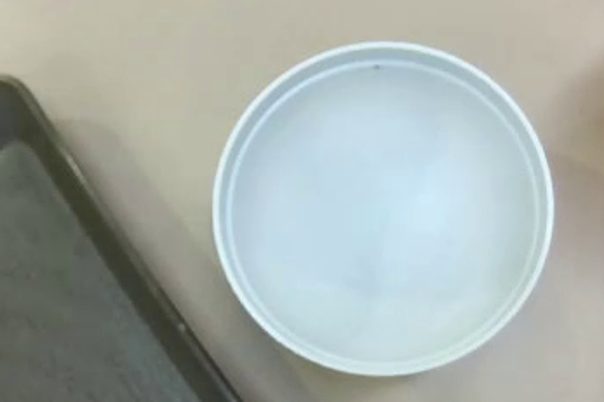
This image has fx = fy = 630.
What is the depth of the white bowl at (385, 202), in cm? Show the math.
Physical size ≈ 12.9 cm
Edges: (383, 42), (383, 375)
Apparent size = 375 − 42 = 333 px
Depth = focal length × physical size ÷ apparent size = 630 × 12.9 ÷ 333 = 24.4 cm
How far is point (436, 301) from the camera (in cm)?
23.5
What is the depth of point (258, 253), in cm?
23.6
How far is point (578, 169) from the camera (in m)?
0.25
